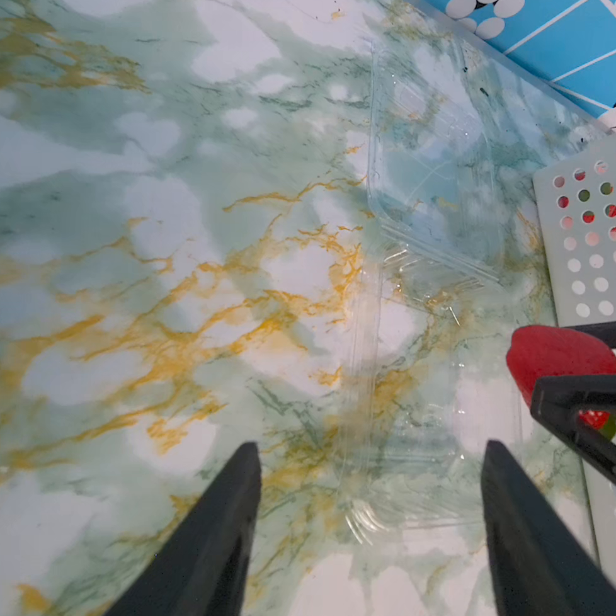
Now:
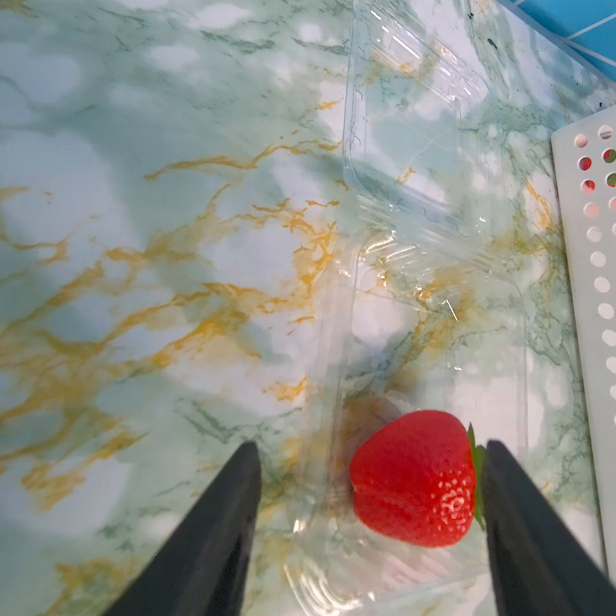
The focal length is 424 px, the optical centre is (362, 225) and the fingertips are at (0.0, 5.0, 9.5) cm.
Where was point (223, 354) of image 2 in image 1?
[279, 345]
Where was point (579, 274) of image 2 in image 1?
[563, 294]
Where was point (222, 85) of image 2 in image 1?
[274, 137]
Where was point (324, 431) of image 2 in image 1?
[356, 411]
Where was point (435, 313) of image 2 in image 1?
[441, 319]
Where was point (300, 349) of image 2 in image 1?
[336, 345]
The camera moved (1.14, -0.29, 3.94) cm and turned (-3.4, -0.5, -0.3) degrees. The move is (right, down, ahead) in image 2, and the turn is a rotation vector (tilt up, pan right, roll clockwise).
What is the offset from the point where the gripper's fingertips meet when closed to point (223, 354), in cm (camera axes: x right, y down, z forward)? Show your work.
In image 1: (279, 345)
Lens distortion: small
Without the rotation = (279, 345) rotated by (3.4, 0.5, 0.3) degrees = (283, 318)
Shift in x = 283 - 223 = 60 px
Pixels from centre = 283 - 362 = -79 px
Depth = (focal length × move right - pixels from centre × move ahead) / shift = (424 × 1.14 - (-79) × 3.94) / 60 = (483.36 - (-311.26)) / 60 = 794.62 / 60 = 13.2 cm
Right of the camera ≈ -4.4 cm
Down from the camera ≈ 3.8 cm
Offset = (right, down, depth) - fingertips = (-4.4, 3.8, 13.2) - (0.0, 5.0, 9.5) = (-4.4, -1.2, 3.7) cm
Between the fingers? no
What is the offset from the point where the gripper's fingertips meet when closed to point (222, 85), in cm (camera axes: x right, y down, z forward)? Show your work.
In image 1: (274, 137)
Lens distortion: small
Without the rotation = (274, 137) rotated by (3.4, 0.5, 0.3) degrees = (277, 110)
Shift in x = 277 - 222 = 55 px
Pixels from centre = 277 - 362 = -85 px
Depth = (focal length × move right - pixels from centre × move ahead) / shift = (424 × 1.14 - (-85) × 3.94) / 55 = (483.36 - (-334.9)) / 55 = 818.26 / 55 = 14.9 cm
Right of the camera ≈ -5.0 cm
Down from the camera ≈ -4.6 cm
Offset = (right, down, depth) - fingertips = (-5.0, -4.6, 14.9) - (0.0, 5.0, 9.5) = (-5.0, -9.6, 5.4) cm
Between the fingers? no
